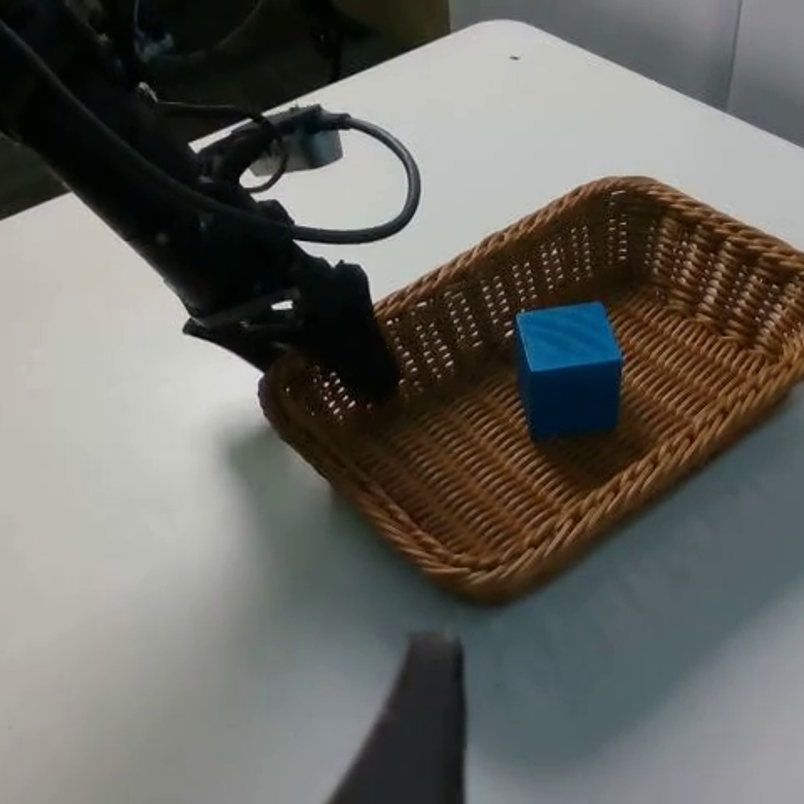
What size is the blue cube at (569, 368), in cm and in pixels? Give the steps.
True span ≈ 7.1 cm
Edges: (562, 307), (578, 433)
Span in pixels = √((578 - 562)² + (433 - 307)²) = 127 px
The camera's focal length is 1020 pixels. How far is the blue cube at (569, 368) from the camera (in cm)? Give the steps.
Depth = focal length × true span / span in pixels = 1020 × 7.1 / 127 = 57.0 cm
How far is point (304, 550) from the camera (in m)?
0.545
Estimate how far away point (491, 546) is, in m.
0.524
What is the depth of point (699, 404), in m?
0.586
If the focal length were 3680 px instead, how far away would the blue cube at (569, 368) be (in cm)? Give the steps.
Depth = focal length × true span / span in pixels = 3680 × 7.1 / 127 = 205.7 cm
